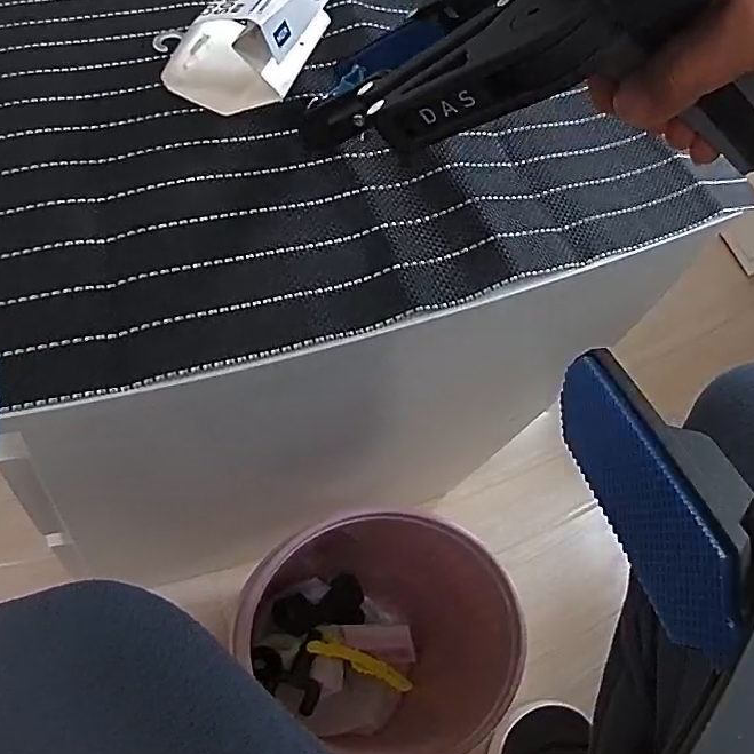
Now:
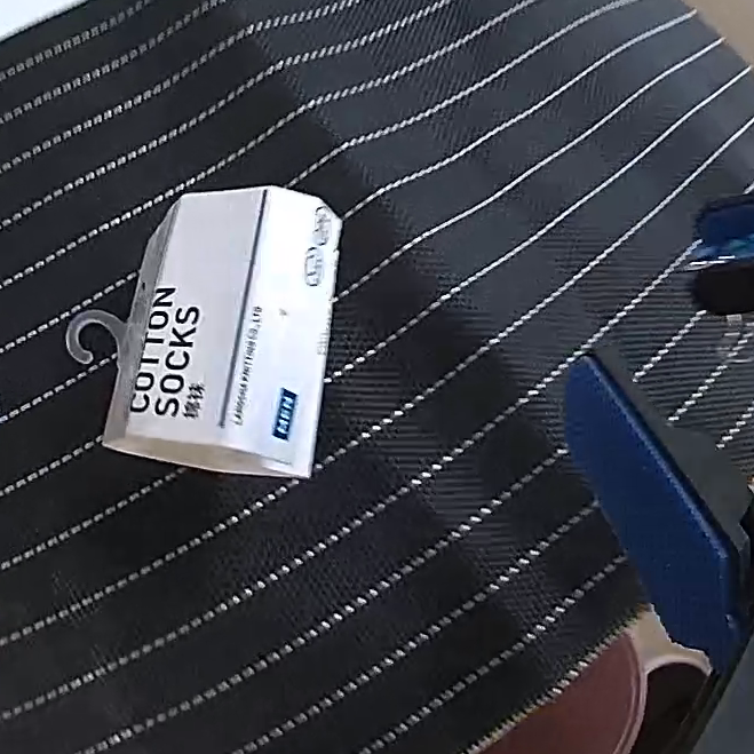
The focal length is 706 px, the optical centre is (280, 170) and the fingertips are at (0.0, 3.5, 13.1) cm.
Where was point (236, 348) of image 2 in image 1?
out of view
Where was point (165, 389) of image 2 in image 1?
[221, 7]
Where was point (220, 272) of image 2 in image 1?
out of view
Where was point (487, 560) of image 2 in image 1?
[387, 212]
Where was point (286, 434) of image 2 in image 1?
[280, 43]
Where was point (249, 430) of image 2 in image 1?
[262, 21]
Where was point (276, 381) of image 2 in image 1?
[282, 14]
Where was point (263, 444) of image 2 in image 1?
[266, 35]
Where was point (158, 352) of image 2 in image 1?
out of view
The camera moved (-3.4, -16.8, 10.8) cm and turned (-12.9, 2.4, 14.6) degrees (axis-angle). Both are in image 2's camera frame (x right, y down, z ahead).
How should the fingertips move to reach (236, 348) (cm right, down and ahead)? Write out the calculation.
In image 1: out of view, so can't triangulate
Depth by eye: about 15.4 cm
Right of the camera = (x - centre x) * depth / focal length = (236 - 280) * 15.4 / 706 = -1.0 cm
Down from the camera = (y - centre y) * depth / focal length = (348 - 170) * 15.4 / 706 = 3.9 cm
From the fingertips = (right, down, depth) - fingertips = (-1.0, 3.9, 15.4) - (0.0, 3.5, 13.1) = (-1.0, 0.4, 2.3) cm
Between the fingers? no
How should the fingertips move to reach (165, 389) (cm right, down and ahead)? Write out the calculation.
In image 1: (221, 7)
Lens distortion: small
Without the rotation = (221, 7) rotated by (12.9, -2.4, -14.6) degrees = (121, -146)
Parallax in y = -146 - 389 = -535 px
Pixels from centre = -146 - 170 = -316 px
Depth = (focal length * move down - pixels from centre * move ahead) / parallax = (706 * (-16.8) - (-316) * 10.8) / (-535) = (-11860.8 - (-3412.8)) / (-535) = -8448 / (-535) = 15.8 cm
Right of the camera: about -2.7 cm
Down from the camera: about 5.1 cm
From the fingertips = (right, down, depth) - fingertips = (-2.7, 5.1, 15.8) - (0.0, 3.5, 13.1) = (-2.7, 1.6, 2.7) cm
Between the fingers? no
